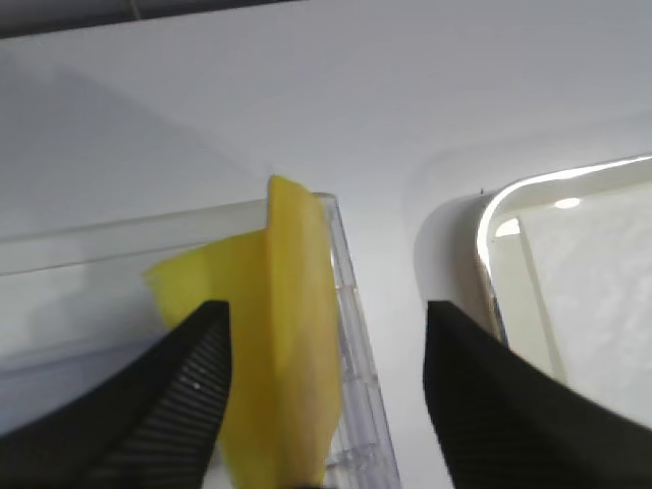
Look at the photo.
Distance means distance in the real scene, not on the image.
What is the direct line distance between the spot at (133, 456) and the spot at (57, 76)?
8.3 inches
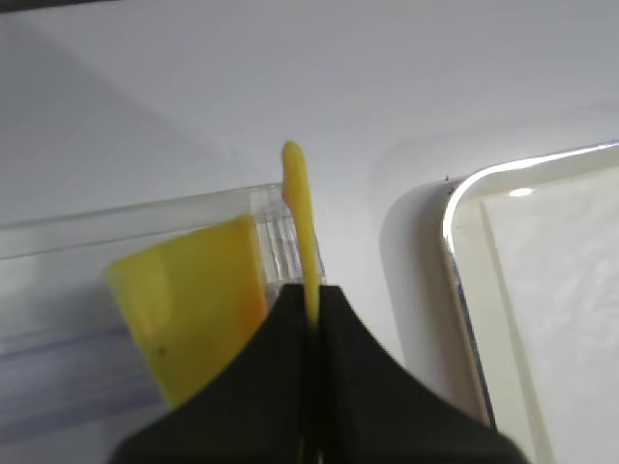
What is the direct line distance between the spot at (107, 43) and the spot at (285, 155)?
3.6 inches
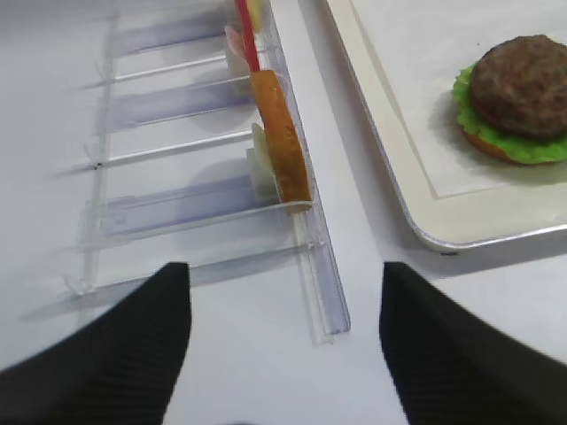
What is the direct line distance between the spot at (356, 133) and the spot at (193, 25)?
9.4 inches
